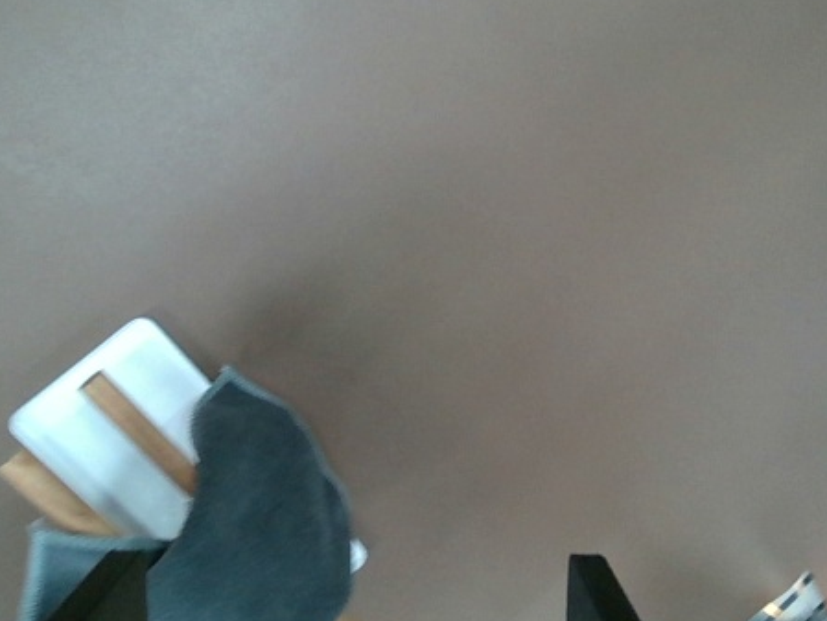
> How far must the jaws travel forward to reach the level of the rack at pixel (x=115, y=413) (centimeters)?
19 cm.
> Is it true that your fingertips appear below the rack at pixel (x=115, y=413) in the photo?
Yes.
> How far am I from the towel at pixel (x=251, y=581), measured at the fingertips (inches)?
8 in.
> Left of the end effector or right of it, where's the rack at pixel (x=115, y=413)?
Left.
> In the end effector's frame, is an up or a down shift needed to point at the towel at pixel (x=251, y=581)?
Down.
